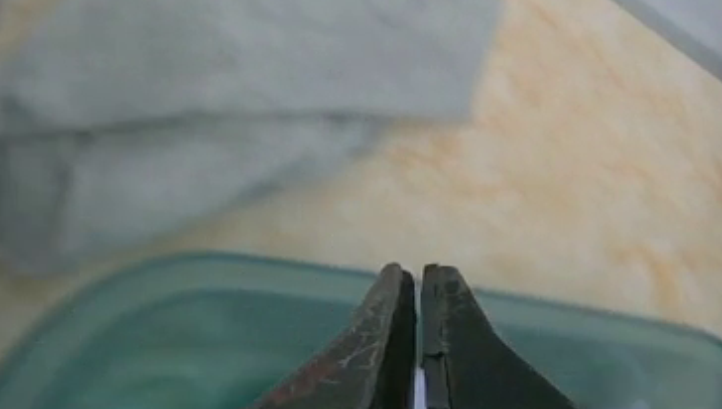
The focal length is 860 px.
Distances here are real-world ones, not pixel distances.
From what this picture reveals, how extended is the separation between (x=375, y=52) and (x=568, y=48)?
0.507 feet

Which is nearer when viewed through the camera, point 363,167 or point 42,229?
point 42,229

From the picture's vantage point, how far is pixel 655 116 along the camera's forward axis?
1.758ft

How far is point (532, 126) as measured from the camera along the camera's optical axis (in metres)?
0.489

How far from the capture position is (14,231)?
1.170 ft

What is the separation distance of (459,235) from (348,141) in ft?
0.299

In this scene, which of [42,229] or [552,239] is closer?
[42,229]

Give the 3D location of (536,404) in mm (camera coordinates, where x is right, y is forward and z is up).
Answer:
(18, 85, -20)

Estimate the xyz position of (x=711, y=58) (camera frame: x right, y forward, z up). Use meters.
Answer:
(0.247, 0.579, 0.103)

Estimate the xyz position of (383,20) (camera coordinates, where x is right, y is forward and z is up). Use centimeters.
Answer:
(1.3, 44.6, 9.6)

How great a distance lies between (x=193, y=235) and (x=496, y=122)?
0.605ft

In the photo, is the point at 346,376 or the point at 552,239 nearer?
the point at 346,376

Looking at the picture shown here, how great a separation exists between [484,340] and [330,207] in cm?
32.2

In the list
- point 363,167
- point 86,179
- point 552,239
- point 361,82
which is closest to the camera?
point 86,179

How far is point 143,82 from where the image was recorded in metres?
0.364

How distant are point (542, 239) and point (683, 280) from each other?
0.353 feet

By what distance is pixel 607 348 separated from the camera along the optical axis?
0.382 m

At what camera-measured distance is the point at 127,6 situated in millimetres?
367

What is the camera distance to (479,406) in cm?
8.4

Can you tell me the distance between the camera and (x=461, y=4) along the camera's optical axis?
1.581 feet

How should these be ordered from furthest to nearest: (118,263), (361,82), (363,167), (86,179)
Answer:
(363,167) → (361,82) → (118,263) → (86,179)

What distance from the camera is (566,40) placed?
51.6cm

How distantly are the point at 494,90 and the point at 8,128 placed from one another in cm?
25.5
